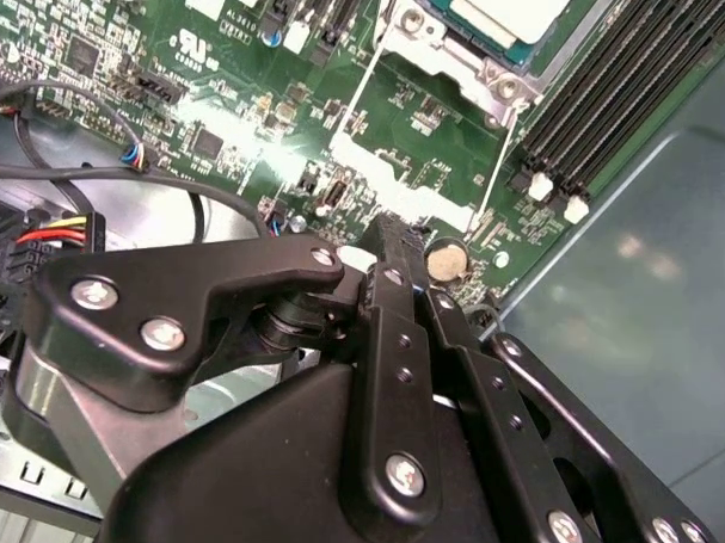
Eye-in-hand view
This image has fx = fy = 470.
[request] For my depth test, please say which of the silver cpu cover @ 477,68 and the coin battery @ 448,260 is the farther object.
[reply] The coin battery
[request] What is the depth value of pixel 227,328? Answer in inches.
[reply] 3.7 inches
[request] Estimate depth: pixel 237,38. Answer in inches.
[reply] 7.3 inches
